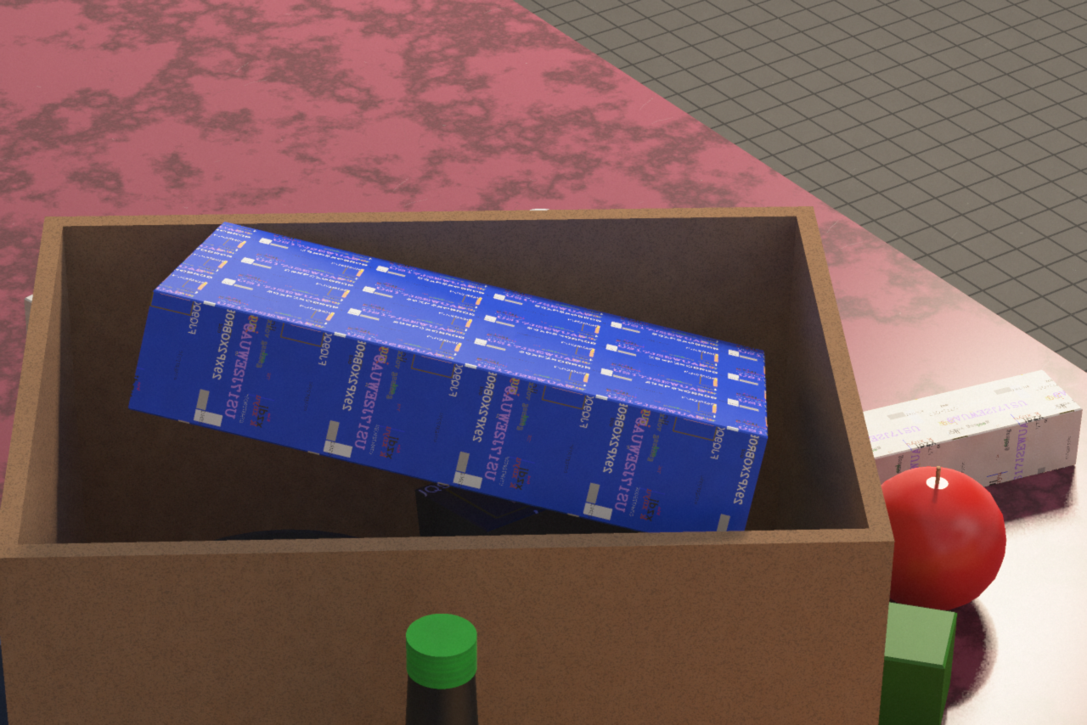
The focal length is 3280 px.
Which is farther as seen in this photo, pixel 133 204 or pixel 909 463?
pixel 133 204

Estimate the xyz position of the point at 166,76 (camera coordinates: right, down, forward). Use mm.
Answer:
(-264, -201, 2298)

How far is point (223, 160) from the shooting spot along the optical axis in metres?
2.199

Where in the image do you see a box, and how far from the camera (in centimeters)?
(456, 383), 149.0 centimeters

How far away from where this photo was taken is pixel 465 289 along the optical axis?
1.662 m

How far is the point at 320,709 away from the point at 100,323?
1.029ft

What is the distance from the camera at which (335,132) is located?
223.3 centimetres

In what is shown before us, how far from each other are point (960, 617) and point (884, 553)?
1.075 feet

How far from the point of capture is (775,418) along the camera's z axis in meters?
1.775

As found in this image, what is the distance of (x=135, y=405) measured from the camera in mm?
1501

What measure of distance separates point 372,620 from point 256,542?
0.064 m

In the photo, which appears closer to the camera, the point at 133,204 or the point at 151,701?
the point at 151,701

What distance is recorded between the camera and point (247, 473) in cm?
177.6

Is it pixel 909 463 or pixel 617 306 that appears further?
pixel 909 463

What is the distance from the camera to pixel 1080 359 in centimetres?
315.7

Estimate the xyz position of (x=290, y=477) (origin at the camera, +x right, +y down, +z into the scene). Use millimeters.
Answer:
(-137, 63, 1779)

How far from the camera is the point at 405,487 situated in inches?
70.34

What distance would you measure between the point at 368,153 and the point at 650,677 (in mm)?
785
